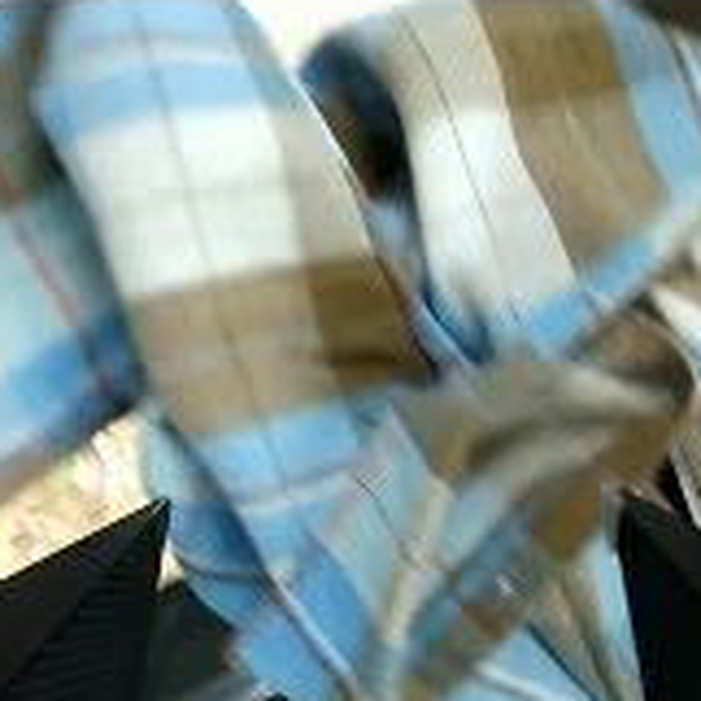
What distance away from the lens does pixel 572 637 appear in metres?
0.365

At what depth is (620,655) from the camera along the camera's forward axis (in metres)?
0.361

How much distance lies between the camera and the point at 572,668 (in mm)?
363

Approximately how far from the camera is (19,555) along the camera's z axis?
1.163ft

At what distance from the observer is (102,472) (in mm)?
361
